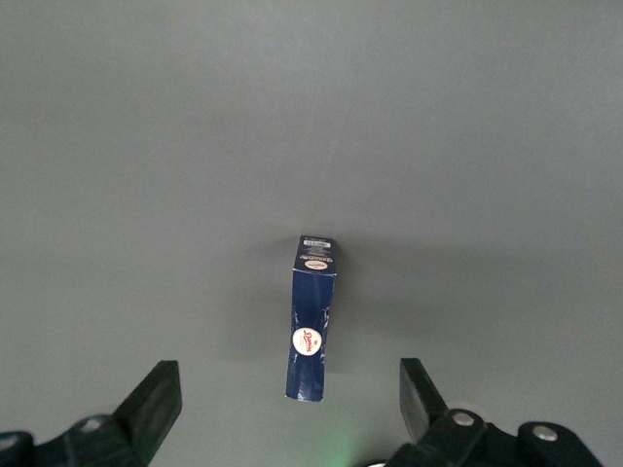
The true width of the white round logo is 3 cm.
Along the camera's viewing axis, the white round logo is 37 cm out.
